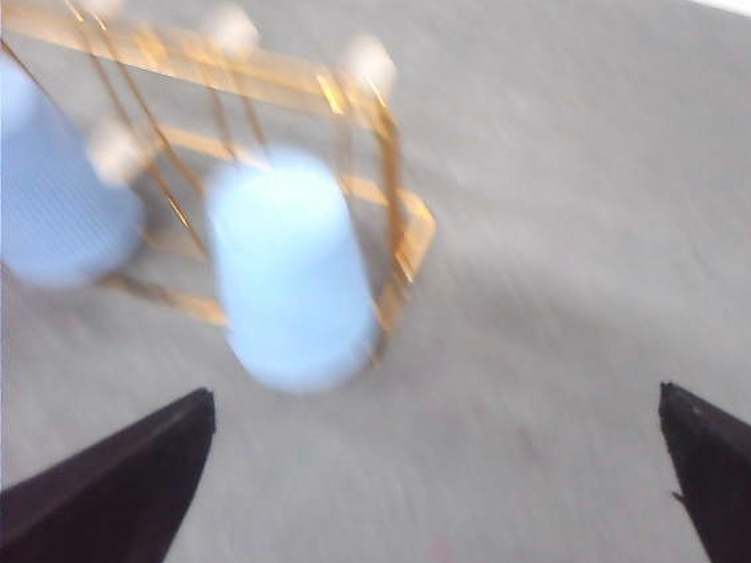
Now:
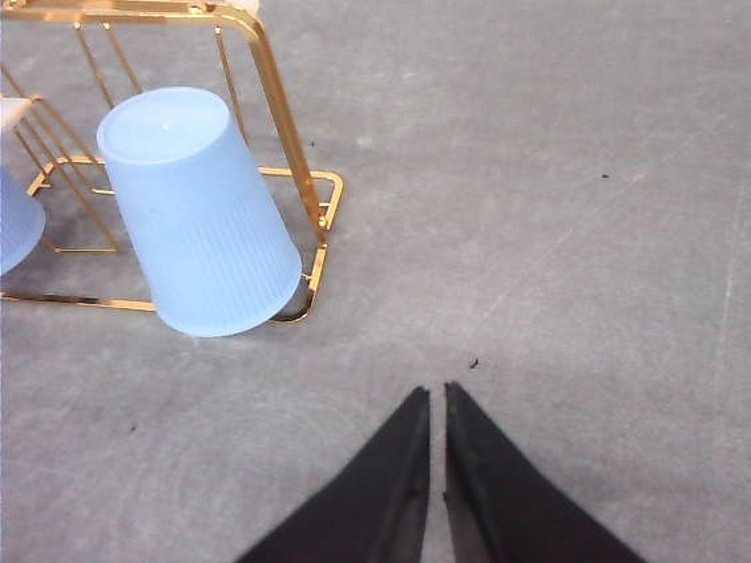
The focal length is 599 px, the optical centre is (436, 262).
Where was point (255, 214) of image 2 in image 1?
[349, 295]
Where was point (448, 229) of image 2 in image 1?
[532, 298]
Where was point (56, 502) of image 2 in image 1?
hidden
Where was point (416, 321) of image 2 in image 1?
[481, 396]
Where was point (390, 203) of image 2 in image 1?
[477, 255]
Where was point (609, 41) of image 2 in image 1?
[747, 107]
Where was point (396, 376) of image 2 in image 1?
[451, 452]
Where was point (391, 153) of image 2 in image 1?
[488, 196]
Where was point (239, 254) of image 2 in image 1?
[326, 329]
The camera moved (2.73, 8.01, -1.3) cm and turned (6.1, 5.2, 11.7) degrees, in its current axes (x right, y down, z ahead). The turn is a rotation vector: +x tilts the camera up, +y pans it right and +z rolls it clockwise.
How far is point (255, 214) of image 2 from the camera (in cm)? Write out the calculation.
Same point in image 1: (349, 295)
Lens distortion: small
Corrected for the turn = (349, 295) rotated by (-6.1, -5.2, -11.7) degrees = (307, 384)
Shift in y = 384 − 214 = 170 px
Pixels from centre = 384 − 262 = 122 px
Depth = (focal length × move down − pixels from centre × move ahead) ÷ shift = (599 × 8.01 − 122 × (-1.3)) ÷ 170 = (4797.99 − (-158.6)) ÷ 170 = 4956.59 ÷ 170 = 29.2 cm
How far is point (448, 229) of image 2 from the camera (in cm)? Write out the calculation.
Same point in image 1: (532, 298)
Lens distortion: small
Corrected for the turn = (532, 298) rotated by (-6.1, -5.2, -11.7) degrees = (490, 347)
Shift in y = 347 − 229 = 118 px
Pixels from centre = 347 − 262 = 85 px
Depth = (focal length × move down − pixels from centre × move ahead) ÷ shift = (599 × 8.01 − 85 × (-1.3)) ÷ 118 = (4797.99 − (-110.5)) ÷ 118 = 4908.49 ÷ 118 = 41.6 cm
